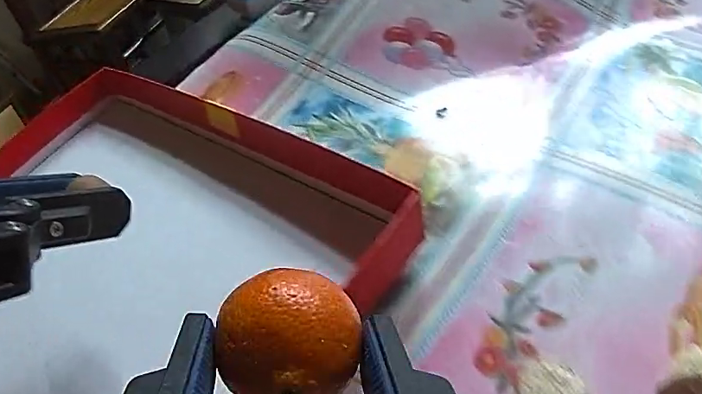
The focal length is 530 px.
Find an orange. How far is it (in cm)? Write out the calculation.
Pixel: (285, 326)
Opposite edges: (215, 340), (360, 340)
Apparent span = 360 − 215 = 145 px
True span ≈ 3.2 cm
Depth = focal length × true span / apparent span = 530 × 3.2 / 145 = 11.7 cm
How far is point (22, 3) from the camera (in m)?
1.487
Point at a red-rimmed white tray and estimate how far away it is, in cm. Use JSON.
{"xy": [232, 197], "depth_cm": 26.9}
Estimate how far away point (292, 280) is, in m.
0.118
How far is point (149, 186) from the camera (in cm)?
29.2
